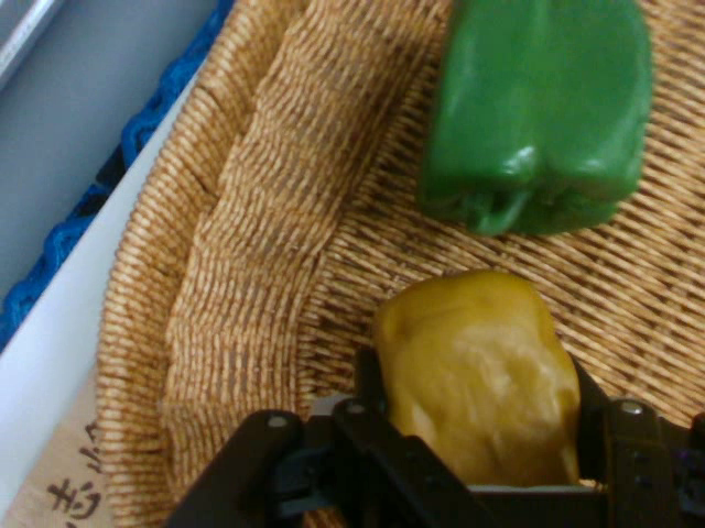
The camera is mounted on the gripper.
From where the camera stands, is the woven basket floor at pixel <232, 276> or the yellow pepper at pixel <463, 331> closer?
The yellow pepper.
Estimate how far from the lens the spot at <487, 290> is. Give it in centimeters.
16.7 centimeters.
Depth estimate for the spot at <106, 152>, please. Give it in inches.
20.9 inches.
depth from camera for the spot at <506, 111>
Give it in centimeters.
19.0 centimeters.
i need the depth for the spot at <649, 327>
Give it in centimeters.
24.1 centimeters.
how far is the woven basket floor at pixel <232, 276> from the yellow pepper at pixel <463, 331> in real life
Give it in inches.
3.8 inches.
